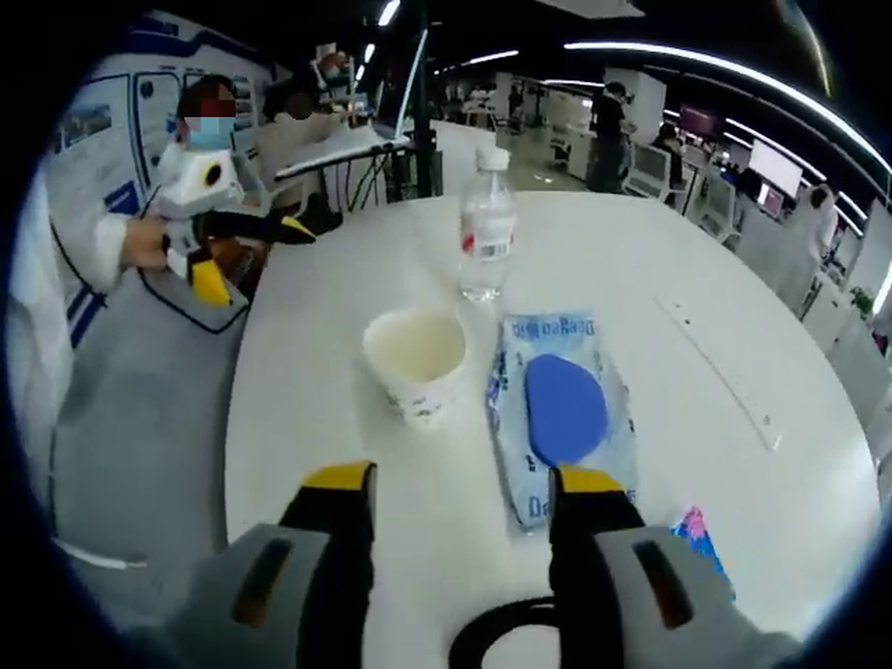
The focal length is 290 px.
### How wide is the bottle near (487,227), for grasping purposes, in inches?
Somewhere near 2.2 inches.

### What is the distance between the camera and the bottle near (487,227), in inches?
Depth: 10.8 inches.

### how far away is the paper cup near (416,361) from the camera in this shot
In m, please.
Looks like 0.228 metres.

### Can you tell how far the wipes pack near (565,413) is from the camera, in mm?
It's 233 millimetres away.

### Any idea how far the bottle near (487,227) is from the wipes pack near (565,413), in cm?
Best guess: 18.9 centimetres.

